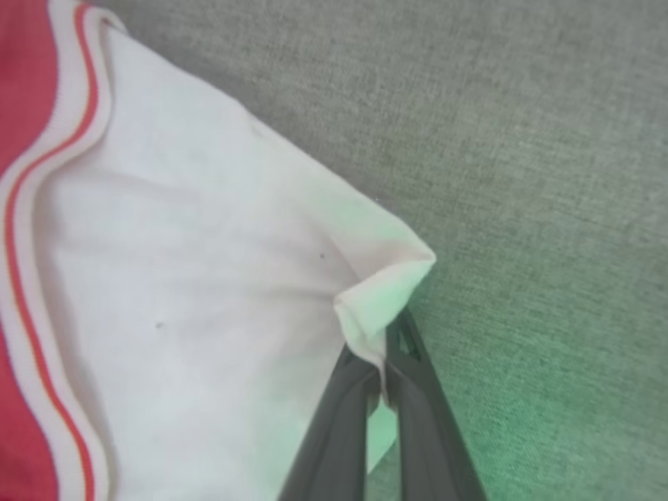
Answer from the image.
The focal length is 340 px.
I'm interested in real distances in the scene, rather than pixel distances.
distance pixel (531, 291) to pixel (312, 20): 0.102 m
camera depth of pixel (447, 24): 0.096 m
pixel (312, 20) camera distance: 0.101 m
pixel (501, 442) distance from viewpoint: 0.098 m
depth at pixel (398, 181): 0.098 m
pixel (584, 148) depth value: 0.091 m
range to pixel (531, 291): 0.094 m
